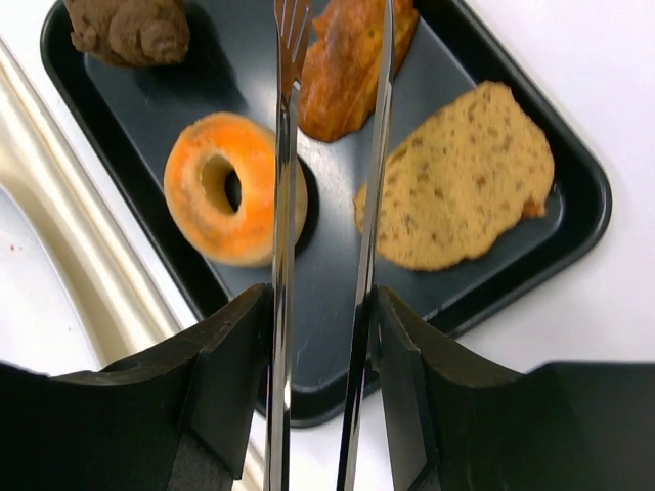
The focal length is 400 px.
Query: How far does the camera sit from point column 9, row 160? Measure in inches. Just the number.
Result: 11.8
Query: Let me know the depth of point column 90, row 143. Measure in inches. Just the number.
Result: 10.7
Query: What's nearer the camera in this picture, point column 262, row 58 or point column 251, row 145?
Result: point column 251, row 145
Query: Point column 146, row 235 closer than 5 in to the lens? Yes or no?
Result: No.
